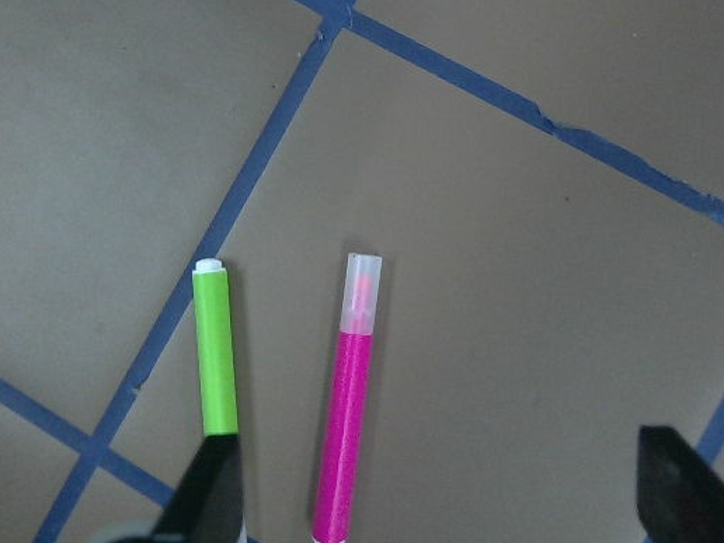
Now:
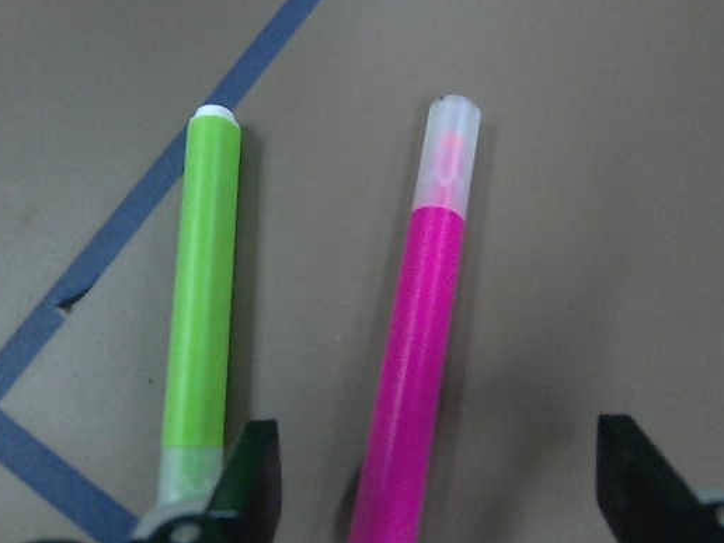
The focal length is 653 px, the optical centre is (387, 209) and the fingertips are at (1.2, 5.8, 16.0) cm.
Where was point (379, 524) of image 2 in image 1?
[330, 515]
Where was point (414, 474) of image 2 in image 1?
[348, 489]
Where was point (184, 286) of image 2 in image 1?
[205, 384]
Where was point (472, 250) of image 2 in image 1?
[379, 349]
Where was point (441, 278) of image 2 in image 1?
[358, 377]
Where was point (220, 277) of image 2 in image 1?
[227, 377]
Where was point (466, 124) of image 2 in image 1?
[371, 271]
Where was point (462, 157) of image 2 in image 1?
[369, 295]
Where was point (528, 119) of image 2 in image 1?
[415, 255]
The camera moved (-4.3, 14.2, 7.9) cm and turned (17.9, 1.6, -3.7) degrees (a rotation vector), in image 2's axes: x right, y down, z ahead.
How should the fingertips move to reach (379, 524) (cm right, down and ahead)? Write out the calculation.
In image 1: (330, 515)
Lens distortion: small
Corrected for the turn = (330, 515) rotated by (-17.9, -1.6, 3.7) degrees = (264, 813)
Parallax in y = 813 - 524 = 289 px
Pixels from centre = 813 - 209 = 604 px
Depth = (focal length * move down - pixels from centre * move ahead) / parallax = (653 * 14.2 - 604 * 7.9) / 289 = (9272.6 - 4771.6) / 289 = 4501 / 289 = 15.6 cm
Right of the camera = (x - centre x) * depth / focal length = (379 - 387) * 15.6 / 653 = -0.2 cm
Down from the camera = (y - centre y) * depth / focal length = (524 - 209) * 15.6 / 653 = 7.5 cm
Offset = (right, down, depth) - fingertips = (-0.2, 7.5, 15.6) - (1.2, 5.8, 16.0) = (-1.4, 1.7, -0.4) cm
Would closing now pinch that exact spot? maybe
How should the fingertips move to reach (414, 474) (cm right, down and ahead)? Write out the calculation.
In image 1: (348, 489)
Lens distortion: small
Corrected for the turn = (348, 489) rotated by (-17.9, -1.6, 3.7) degrees = (289, 775)
Parallax in y = 775 - 474 = 301 px
Pixels from centre = 775 - 209 = 566 px
Depth = (focal length * move down - pixels from centre * move ahead) / parallax = (653 * 14.2 - 566 * 7.9) / 301 = (9272.6 - 4471.4) / 301 = 4801.2 / 301 = 16.0 cm
Right of the camera = (x - centre x) * depth / focal length = (414 - 387) * 16.0 / 653 = 0.7 cm
Down from the camera = (y - centre y) * depth / focal length = (474 - 209) * 16.0 / 653 = 6.5 cm
Offset = (right, down, depth) - fingertips = (0.7, 6.5, 16.0) - (1.2, 5.8, 16.0) = (-0.5, 0.7, 0.0) cm
Would closing now pinch that exact spot? yes
